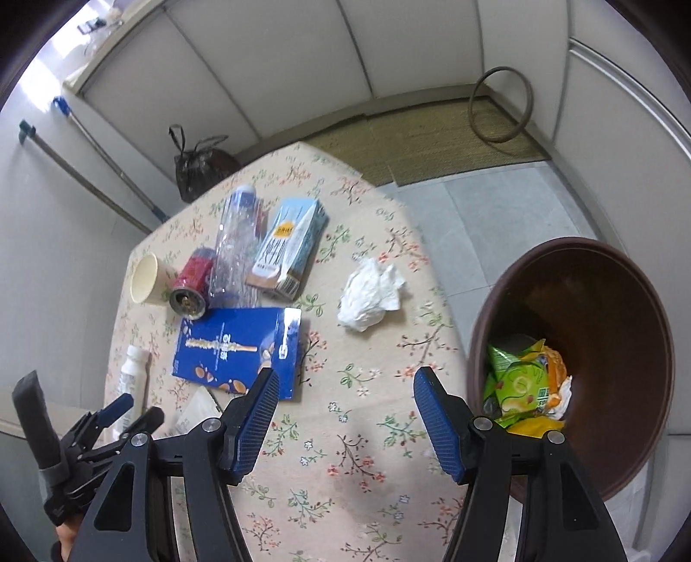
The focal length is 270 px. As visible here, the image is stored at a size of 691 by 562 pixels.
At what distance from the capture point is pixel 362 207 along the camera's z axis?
302mm

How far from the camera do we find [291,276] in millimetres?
266

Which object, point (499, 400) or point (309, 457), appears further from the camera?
point (499, 400)

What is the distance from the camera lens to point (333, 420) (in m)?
0.229

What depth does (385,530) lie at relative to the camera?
0.177m

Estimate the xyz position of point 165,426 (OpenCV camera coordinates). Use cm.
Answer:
(-26.0, 17.5, 28.5)

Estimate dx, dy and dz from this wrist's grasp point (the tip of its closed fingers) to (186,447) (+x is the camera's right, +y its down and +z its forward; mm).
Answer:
(-50, 7, -67)

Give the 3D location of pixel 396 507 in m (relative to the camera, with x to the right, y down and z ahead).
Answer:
(0.044, 0.181, 0.183)

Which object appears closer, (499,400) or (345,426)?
(345,426)

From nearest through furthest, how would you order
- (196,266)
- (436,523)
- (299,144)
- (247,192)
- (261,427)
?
(261,427) → (436,523) → (196,266) → (247,192) → (299,144)

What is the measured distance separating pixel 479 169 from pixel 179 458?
2.482ft

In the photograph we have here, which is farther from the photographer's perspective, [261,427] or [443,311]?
[443,311]

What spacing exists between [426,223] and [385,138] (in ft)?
1.177

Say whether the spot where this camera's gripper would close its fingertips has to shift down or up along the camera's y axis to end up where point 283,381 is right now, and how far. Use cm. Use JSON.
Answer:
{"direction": "down", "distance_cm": 3.4}

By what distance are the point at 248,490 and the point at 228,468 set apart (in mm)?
237

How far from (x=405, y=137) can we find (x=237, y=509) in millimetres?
916

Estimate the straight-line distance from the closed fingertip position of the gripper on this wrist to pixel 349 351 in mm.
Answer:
118

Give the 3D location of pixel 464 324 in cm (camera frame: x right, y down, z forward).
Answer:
(22.3, 3.8, 47.1)

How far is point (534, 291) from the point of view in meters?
0.239

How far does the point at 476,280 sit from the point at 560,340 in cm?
21.1

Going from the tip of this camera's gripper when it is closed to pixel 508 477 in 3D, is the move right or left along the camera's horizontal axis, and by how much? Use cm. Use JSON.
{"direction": "right", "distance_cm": 4.2}

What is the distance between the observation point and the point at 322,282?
282 millimetres

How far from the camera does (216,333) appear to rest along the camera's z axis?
27.2cm

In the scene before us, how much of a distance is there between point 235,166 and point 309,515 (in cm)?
89.1

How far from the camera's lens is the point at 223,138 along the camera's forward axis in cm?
61.4

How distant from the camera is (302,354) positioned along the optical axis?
0.855 ft

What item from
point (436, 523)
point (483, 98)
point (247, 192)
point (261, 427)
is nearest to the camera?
point (261, 427)
